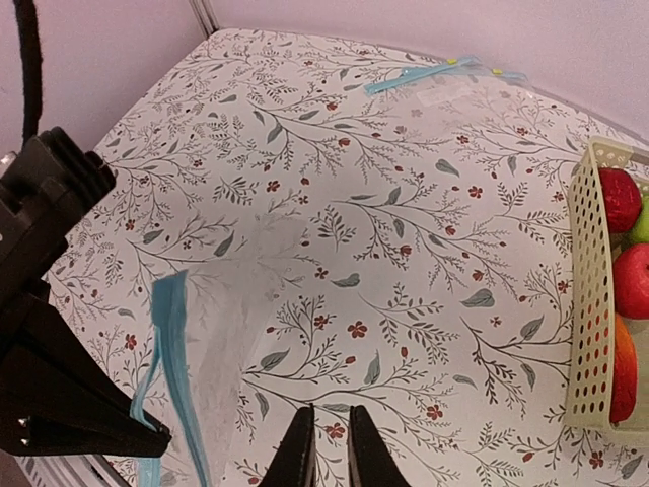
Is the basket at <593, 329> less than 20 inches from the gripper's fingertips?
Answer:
yes
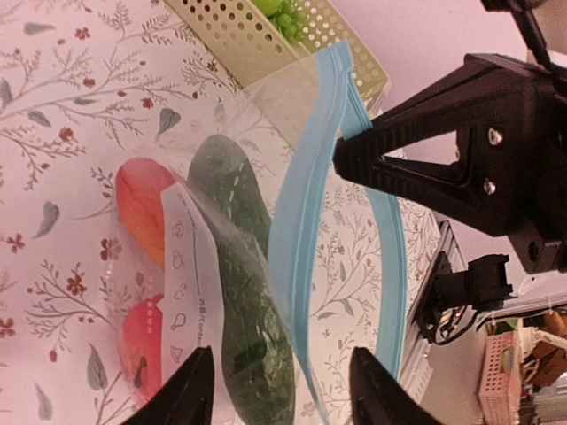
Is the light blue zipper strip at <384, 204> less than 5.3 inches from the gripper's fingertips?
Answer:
yes
